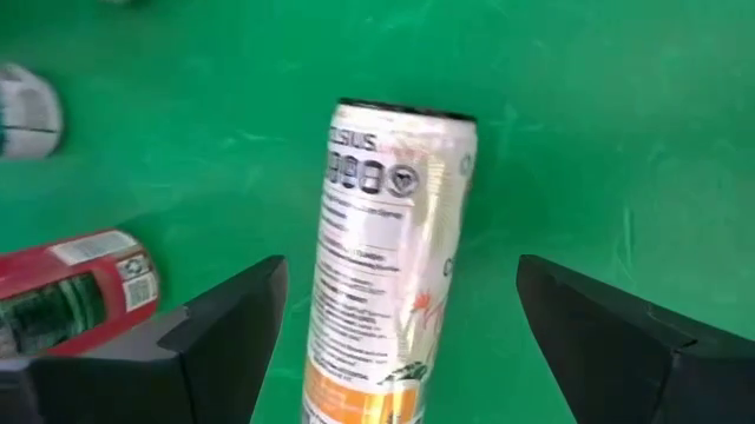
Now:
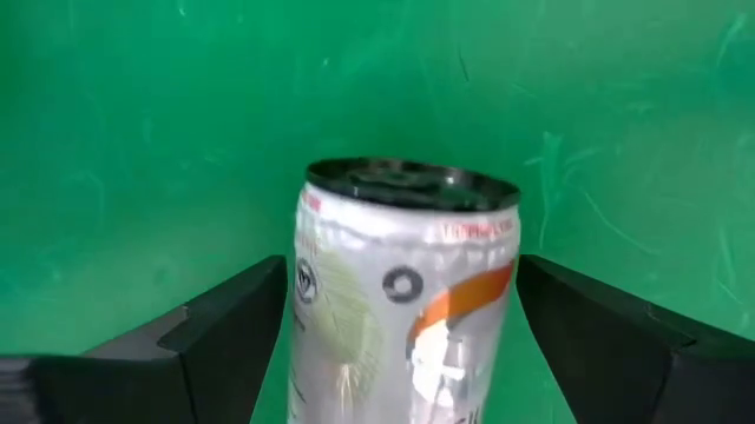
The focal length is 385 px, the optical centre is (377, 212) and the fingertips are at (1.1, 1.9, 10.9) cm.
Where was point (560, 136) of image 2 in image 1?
[518, 111]
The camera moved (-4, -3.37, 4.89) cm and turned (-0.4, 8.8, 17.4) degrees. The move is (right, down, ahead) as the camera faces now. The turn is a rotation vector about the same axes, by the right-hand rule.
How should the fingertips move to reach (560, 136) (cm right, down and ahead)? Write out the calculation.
In image 1: (518, 111)
Lens distortion: small
With the camera's turn undone = (518, 111) rotated by (0.4, -8.8, -17.4) degrees = (420, 84)
Parallax in x = 420 − 560 = -140 px
Pixels from centre = 420 − 377 = 43 px
Depth = (focal length × move right − pixels from centre × move ahead) ÷ parallax = (385 × (-4) − 43 × 4.89) ÷ (-140) = (-1540 − 210.27) ÷ (-140) = -1750.27 ÷ (-140) = 12.5 cm
Right of the camera = (x − centre x) × depth ÷ focal length = (560 − 377) × 12.5 ÷ 385 = 5.9 cm
Down from the camera = (y − centre y) × depth ÷ focal length = (136 − 212) × 12.5 ÷ 385 = -2.5 cm
Offset = (right, down, depth) − fingertips = (5.9, -2.5, 12.5) − (1.1, 1.9, 10.9) = (4.8, -4.4, 1.6) cm
Would the fingertips close on that exact spot? no
